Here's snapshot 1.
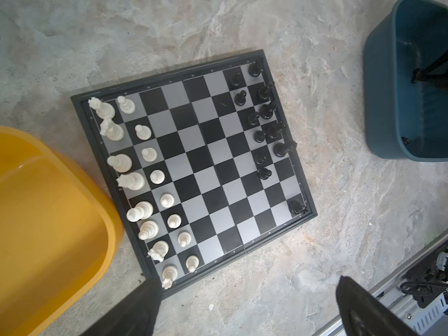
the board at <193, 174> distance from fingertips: 0.177 m
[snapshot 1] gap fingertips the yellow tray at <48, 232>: 0.267 m
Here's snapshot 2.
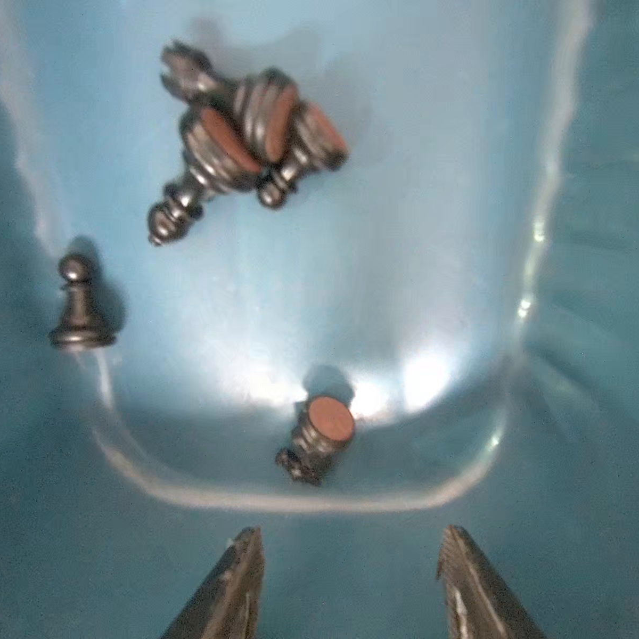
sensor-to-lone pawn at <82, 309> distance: 0.112 m
